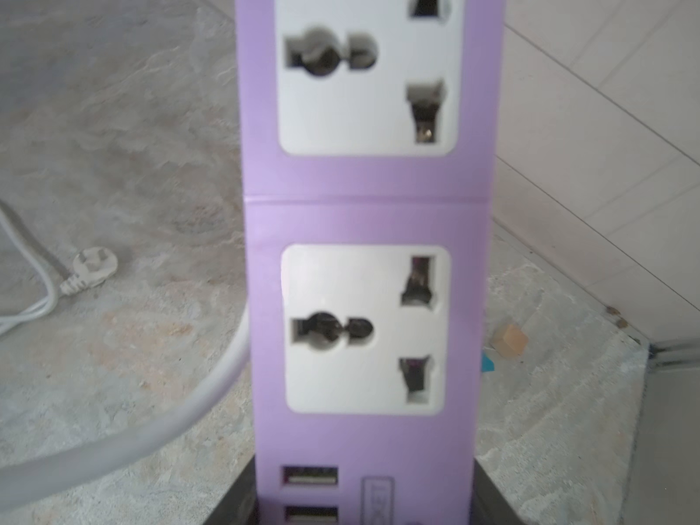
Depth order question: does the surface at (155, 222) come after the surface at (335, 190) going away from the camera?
Yes
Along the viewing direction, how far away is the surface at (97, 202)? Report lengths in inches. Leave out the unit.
15.3
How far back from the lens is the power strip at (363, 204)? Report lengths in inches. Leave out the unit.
2.4
